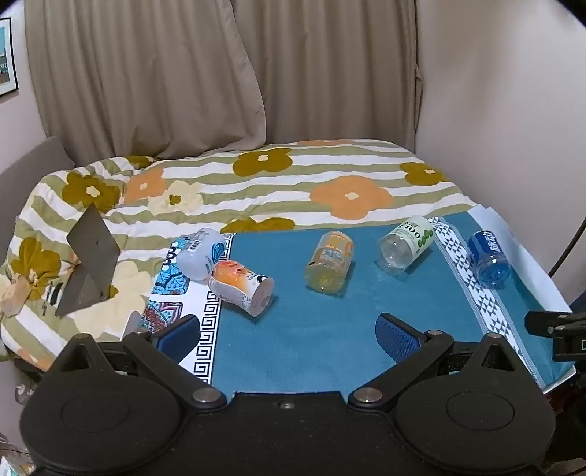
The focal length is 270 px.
Based on this photo, what's the distance between the spot at pixel [280, 270] and the peach-printed cup at [241, 287]? Give it in metres. Leave out the unit.
0.107
What distance separates the white cup at [200, 253] from the flowered quilt at [293, 182]? Give it in metres. Leave out the unit.
0.692
How far is the flowered quilt at [293, 182] from me, looking through this camera? Give it in metres. Leave out the unit.
1.031
What is the distance between the camera and the spot at pixel [87, 309]? Give it in metres. Leave out the unit.
0.609
From this vantage point, how far off is the white cup at [200, 253]? Give it in metres. Leave out the unit.
0.416
How far from the camera would you say the spot at pixel [270, 182] is? Give it in metres. Leave out the unit.
1.042
depth of the peach-printed cup at [241, 287]
Give it in metres. Leave out the unit.
0.359
How far back from the lens is the spot at pixel [464, 200]? Give it in metres. Leave out the unit.
0.816
